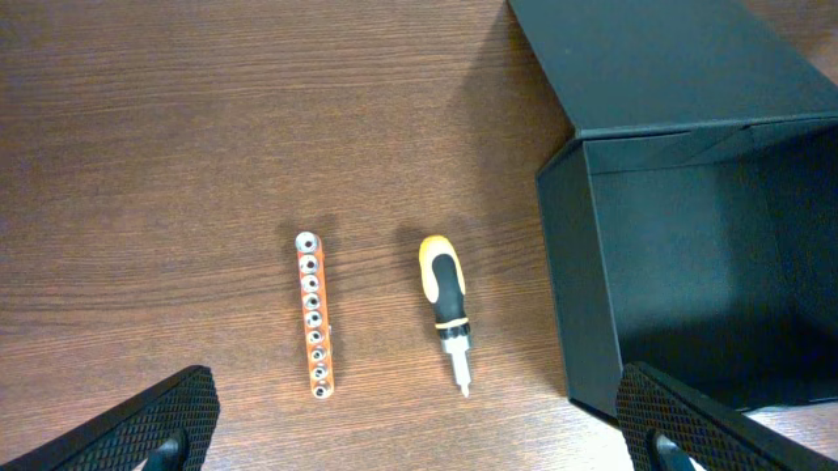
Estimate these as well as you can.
How far must I push the gripper forward so the fingertips line up with the screwdriver?
Answer: 187 mm
The screwdriver - right of the hand or not? (yes/no)
Answer: Yes
